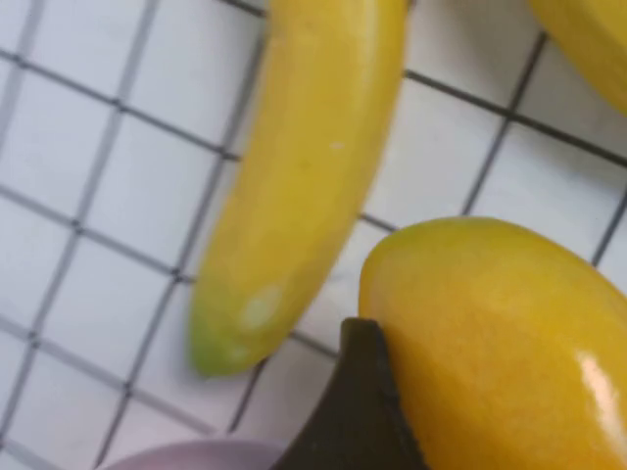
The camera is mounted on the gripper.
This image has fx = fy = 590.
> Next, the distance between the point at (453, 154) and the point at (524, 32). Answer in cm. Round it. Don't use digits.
four centimetres
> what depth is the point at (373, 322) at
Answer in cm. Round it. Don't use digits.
eleven centimetres
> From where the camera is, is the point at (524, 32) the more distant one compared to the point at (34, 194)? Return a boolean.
false
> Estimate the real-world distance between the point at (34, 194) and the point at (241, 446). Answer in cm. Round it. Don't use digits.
twelve centimetres
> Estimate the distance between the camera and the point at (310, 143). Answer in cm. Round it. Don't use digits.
seventeen centimetres
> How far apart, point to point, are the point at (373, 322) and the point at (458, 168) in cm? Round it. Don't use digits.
nine centimetres
